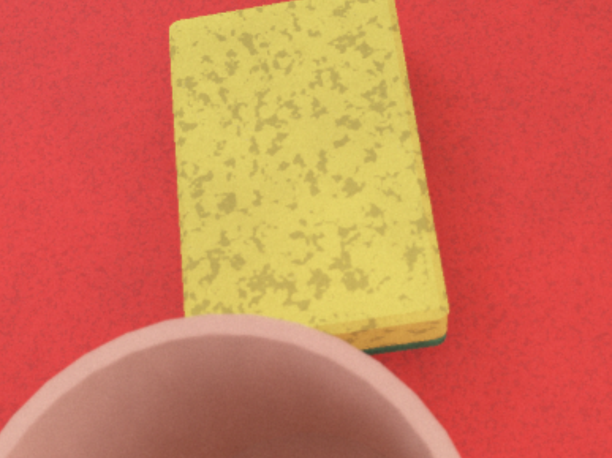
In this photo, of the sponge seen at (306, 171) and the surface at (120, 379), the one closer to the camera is the surface at (120, 379).
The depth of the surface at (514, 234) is 22 cm.
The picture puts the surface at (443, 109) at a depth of 23 cm.
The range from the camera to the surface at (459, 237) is 22 cm.
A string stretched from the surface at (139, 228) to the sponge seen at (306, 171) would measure 6 cm.
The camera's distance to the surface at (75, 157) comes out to 24 cm.
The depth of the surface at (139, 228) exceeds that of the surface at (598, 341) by 3 cm.
